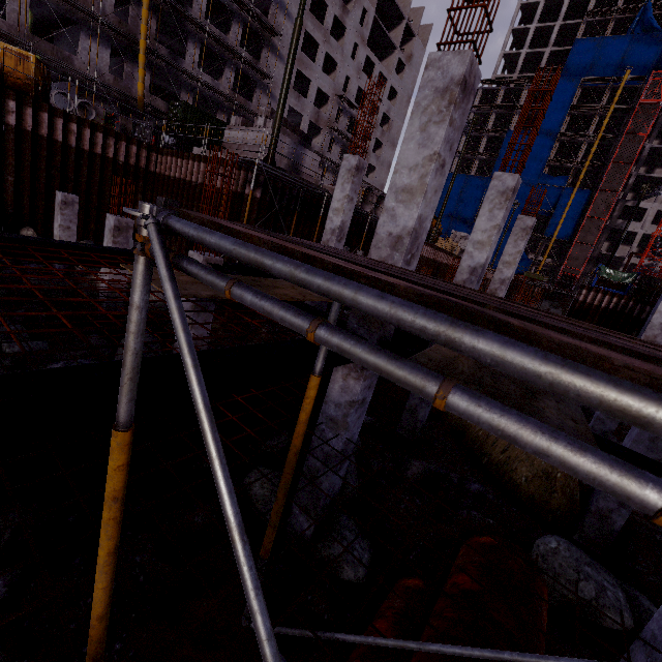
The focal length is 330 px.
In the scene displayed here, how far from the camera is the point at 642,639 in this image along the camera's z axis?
3.73m

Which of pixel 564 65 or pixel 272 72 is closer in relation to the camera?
pixel 272 72

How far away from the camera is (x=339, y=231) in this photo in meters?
11.7

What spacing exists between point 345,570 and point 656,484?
6982 mm

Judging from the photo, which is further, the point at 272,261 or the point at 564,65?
the point at 564,65

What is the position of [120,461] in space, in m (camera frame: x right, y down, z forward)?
(-1.02, 0.63, 1.60)

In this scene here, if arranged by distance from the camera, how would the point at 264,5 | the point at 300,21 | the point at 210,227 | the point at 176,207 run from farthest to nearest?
the point at 264,5 → the point at 300,21 → the point at 176,207 → the point at 210,227

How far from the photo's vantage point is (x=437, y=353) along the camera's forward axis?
5.74m

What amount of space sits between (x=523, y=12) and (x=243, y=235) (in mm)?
93993

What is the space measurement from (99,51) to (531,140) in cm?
3364

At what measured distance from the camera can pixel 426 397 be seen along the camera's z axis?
26.9 inches

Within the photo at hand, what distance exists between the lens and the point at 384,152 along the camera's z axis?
194 feet

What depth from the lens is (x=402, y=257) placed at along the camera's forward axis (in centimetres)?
502

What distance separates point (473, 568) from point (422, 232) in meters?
5.00

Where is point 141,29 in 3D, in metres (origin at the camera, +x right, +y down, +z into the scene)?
(-14.59, -23.17, 25.44)

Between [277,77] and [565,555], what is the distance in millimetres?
47389

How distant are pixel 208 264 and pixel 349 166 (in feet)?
20.2

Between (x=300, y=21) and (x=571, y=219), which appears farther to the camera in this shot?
(x=571, y=219)

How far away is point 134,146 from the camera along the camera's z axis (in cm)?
1658

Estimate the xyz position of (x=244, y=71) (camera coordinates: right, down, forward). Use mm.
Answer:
(-9133, -27398, 35000)

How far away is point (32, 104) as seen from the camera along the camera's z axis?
43.9ft

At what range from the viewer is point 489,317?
0.69m

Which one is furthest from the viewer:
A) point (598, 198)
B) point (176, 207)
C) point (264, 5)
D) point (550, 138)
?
point (550, 138)
